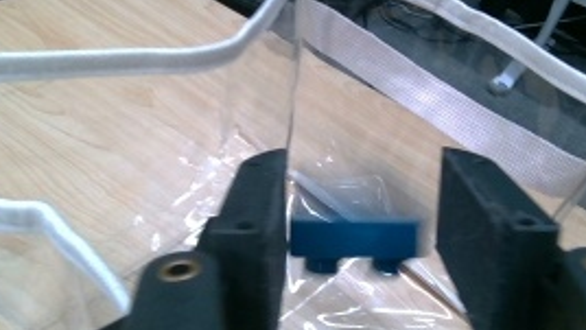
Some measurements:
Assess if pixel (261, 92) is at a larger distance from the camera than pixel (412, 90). yes
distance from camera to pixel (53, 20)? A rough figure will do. about 0.53 m
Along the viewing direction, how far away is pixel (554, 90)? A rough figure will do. about 0.21 m
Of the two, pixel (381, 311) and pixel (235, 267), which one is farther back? pixel (381, 311)
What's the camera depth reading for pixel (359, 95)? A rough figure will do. about 0.49 m
